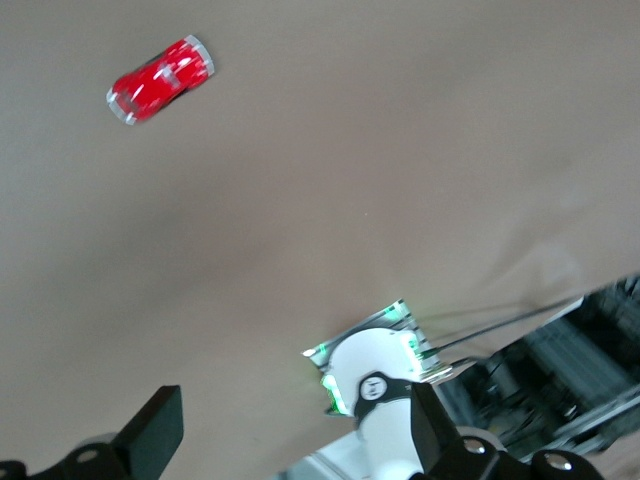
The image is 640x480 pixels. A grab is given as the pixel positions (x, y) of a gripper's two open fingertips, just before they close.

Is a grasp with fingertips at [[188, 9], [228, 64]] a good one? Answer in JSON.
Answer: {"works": false, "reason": "misses"}

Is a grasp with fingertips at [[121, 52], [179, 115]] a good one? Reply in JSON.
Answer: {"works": true}

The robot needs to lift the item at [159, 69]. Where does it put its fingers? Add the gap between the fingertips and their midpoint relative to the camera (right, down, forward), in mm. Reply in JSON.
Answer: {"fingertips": [[141, 55], [178, 106]], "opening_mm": 61, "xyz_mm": [-180, -180, 426]}

